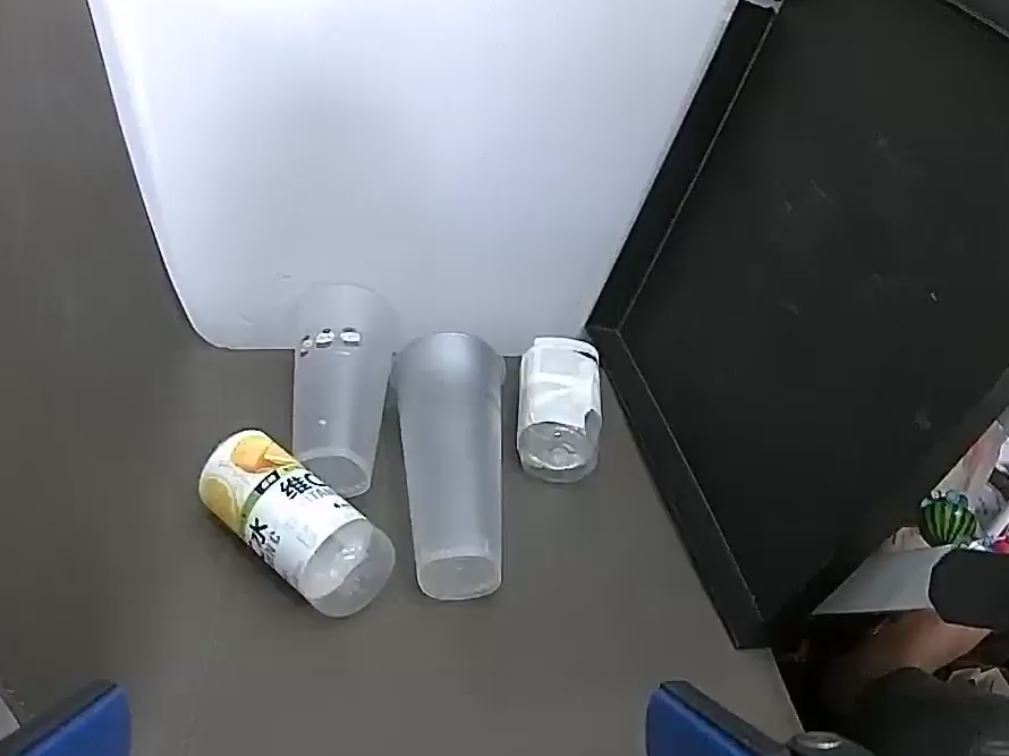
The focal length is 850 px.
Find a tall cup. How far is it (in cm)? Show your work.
Position in the image: (452, 466)
Endpoints: (405, 466), (501, 466)
Size in the image = 501 - 405 = 96 px
True size ≈ 6.3 cm
Distance from the camera = focal length × true size / size in the image = 850 × 6.3 / 96 = 55.8 cm
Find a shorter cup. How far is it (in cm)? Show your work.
Position in the image: (341, 387)
Endpoints: (294, 389), (387, 389)
Size in the image = 387 - 294 = 93 px
True size ≈ 6.4 cm
Distance from the camera = focal length × true size / size in the image = 850 × 6.4 / 93 = 58.5 cm
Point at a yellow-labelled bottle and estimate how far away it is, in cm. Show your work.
Position in the image: (299, 523)
Endpoints: (212, 451), (376, 594)
Size in the image = √((376 - 212)² + (594 - 451)²) = 218 px
True size ≈ 13.4 cm
Distance from the camera = focal length × true size / size in the image = 850 × 13.4 / 218 = 52.2 cm
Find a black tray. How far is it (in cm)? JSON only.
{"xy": [878, 256], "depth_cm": 45.1}
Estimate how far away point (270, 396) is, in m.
0.634
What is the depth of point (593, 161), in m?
0.616
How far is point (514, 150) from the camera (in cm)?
60.5
